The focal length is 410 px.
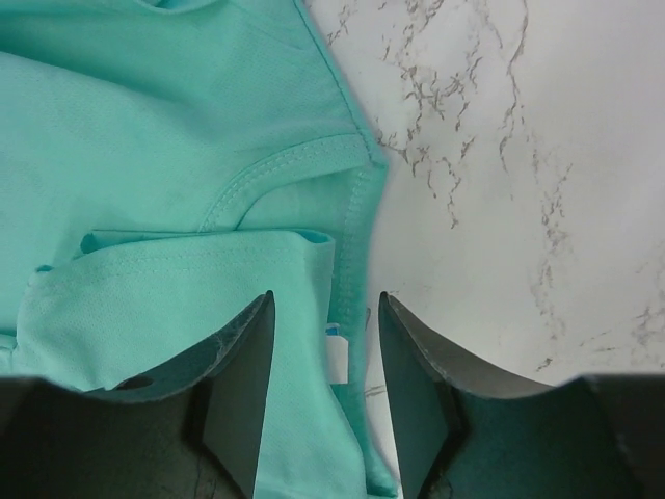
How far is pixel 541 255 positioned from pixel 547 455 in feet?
0.541

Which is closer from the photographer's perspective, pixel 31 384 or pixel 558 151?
pixel 31 384

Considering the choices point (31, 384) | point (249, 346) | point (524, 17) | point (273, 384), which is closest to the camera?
point (31, 384)

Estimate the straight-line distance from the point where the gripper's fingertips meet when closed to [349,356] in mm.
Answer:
61

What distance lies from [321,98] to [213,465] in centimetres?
14.4

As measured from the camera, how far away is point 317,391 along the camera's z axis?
0.204 meters

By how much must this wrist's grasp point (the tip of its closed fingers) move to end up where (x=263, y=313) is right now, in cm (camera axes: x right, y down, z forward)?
(-1.9, -0.1, -2.1)

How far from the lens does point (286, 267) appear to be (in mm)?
191

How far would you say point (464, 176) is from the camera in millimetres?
180

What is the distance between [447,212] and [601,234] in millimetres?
72

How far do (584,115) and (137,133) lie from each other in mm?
195

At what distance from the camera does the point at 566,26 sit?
6.52 inches

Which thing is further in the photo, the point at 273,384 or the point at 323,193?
the point at 273,384

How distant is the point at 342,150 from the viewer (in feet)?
0.575

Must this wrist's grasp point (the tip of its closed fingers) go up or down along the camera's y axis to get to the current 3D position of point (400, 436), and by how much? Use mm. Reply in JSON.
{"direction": "down", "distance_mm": 29}

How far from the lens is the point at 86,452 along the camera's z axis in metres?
0.042

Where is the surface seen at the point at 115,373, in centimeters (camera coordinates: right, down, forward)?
(-10.8, 6.2, 20.3)

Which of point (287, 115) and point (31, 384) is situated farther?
point (287, 115)

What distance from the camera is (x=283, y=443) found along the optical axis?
8.36 inches

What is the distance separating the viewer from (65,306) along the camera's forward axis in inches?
7.71

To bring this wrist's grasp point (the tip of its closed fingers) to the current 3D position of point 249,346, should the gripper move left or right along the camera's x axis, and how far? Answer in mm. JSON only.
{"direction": "left", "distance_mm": 19}

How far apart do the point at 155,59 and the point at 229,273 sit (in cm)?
9.8

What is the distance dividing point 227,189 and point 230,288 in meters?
0.047

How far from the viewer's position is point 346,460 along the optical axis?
0.214m

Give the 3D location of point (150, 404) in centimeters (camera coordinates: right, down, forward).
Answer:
(-2.2, 1.9, 5.0)

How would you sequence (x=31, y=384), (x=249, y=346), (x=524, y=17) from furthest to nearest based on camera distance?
(x=524, y=17)
(x=249, y=346)
(x=31, y=384)

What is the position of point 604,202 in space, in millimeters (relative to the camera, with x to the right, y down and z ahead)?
(123, -22, 181)
